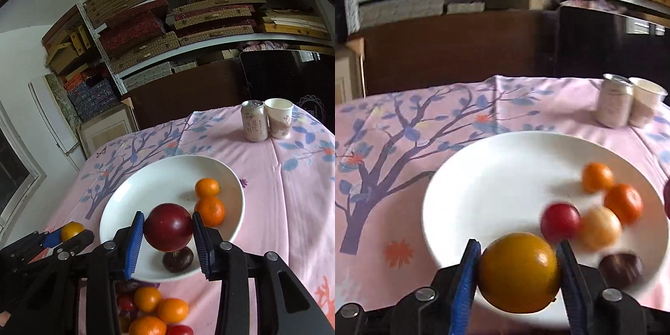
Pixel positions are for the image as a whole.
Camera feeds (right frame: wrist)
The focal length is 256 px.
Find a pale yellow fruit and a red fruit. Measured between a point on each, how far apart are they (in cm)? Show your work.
Pale yellow fruit: at (599, 228), depth ≈ 22.5 cm
Red fruit: at (560, 220), depth ≈ 22.5 cm
Difference across the image ≈ 3.9 cm
Depth difference = 22.5 − 22.5 = 0.0 cm
Distance = √(difference across the image² + depth difference²) = √(3.9² + 0.0²) = 3.9 cm
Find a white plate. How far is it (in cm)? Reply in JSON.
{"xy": [479, 193], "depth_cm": 28.9}
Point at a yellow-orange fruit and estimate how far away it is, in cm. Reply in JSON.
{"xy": [519, 272], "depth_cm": 9.9}
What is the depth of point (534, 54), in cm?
106.7
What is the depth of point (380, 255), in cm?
22.7
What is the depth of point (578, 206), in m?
0.286
